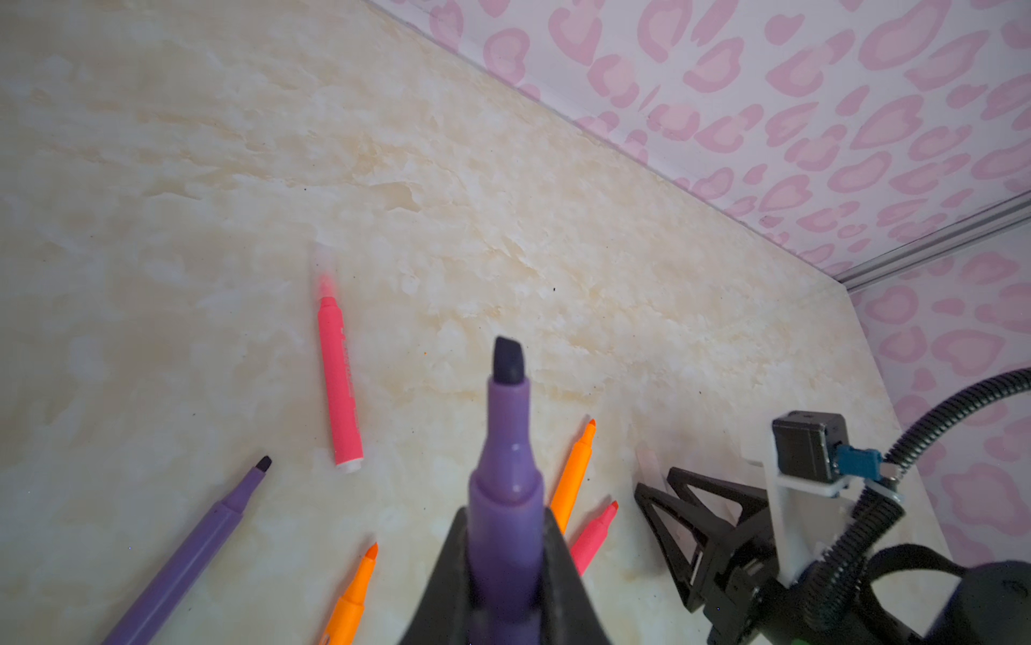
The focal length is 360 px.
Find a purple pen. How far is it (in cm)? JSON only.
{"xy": [506, 482], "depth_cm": 6.4}
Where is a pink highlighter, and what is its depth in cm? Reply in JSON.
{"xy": [331, 319], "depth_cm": 23.7}
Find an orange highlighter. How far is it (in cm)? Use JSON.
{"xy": [345, 619], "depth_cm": 18.6}
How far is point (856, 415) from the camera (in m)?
0.537
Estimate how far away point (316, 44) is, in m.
0.335
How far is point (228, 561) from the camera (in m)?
0.183
